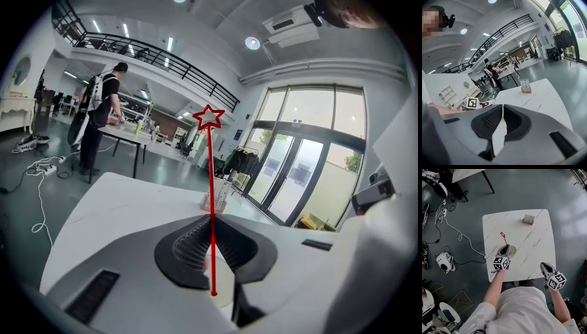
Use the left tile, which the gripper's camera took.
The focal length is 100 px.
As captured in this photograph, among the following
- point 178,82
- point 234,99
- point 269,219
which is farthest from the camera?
point 234,99

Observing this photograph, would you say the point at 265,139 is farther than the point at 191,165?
No

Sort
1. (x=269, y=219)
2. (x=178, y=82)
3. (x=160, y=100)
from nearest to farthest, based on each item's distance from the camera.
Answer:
(x=269, y=219) < (x=178, y=82) < (x=160, y=100)

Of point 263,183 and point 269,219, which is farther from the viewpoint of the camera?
point 263,183

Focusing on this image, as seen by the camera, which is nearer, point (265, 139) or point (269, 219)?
point (269, 219)

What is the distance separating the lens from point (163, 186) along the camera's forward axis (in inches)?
16.23

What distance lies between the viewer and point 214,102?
11.087 feet

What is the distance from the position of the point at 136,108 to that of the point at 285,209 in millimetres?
5371

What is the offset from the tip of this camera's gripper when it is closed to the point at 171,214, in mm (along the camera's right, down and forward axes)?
(-137, 104, 180)

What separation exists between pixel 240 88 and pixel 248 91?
453 millimetres

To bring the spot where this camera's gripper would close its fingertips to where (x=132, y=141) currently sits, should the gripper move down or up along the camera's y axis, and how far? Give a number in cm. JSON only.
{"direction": "up", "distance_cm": 34.1}

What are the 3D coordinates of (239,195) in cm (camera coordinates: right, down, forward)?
(92.0, 94.3, 303.2)

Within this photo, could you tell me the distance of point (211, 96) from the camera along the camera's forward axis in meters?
3.516

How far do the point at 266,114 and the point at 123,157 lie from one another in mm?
4662

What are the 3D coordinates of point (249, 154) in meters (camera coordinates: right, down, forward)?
(1.126, -0.322, 2.724)

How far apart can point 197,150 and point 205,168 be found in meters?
1.334

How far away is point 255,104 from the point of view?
126.92 inches

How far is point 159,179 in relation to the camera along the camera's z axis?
72.88 inches

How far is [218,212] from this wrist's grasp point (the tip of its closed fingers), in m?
0.333

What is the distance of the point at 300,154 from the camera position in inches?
80.33

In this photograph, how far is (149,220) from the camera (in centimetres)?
22.8

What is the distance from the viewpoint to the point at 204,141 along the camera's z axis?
4.735 meters

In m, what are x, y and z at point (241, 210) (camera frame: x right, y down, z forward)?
(0.171, 0.248, 0.511)

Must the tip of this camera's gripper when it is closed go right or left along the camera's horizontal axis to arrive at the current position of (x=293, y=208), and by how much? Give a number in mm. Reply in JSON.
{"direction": "right", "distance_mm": 1996}

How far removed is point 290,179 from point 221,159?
2.379 meters

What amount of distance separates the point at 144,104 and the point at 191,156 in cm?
364.1

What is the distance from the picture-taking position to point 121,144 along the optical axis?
2511mm
